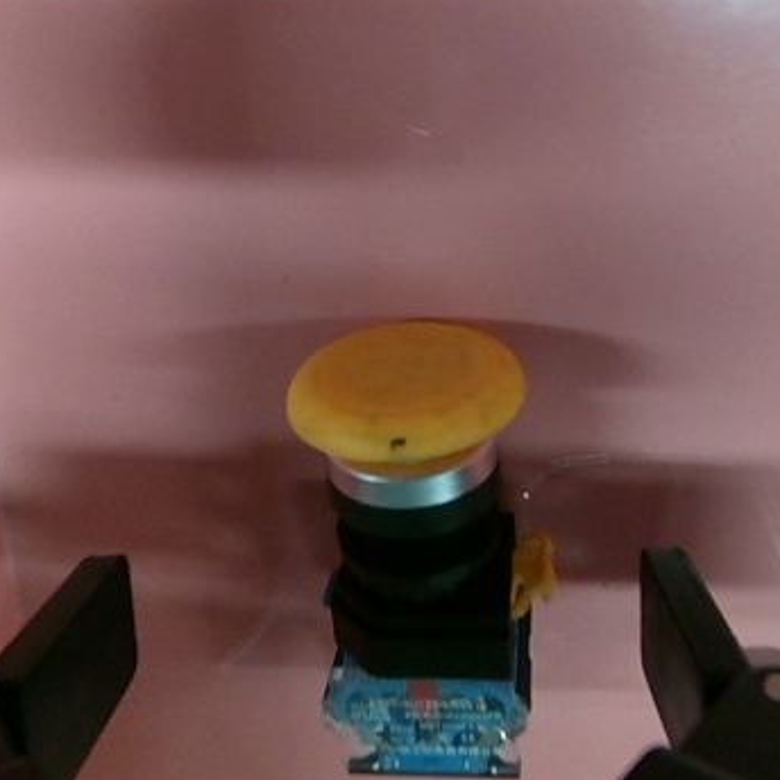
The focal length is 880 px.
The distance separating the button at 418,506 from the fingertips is 29 millimeters.
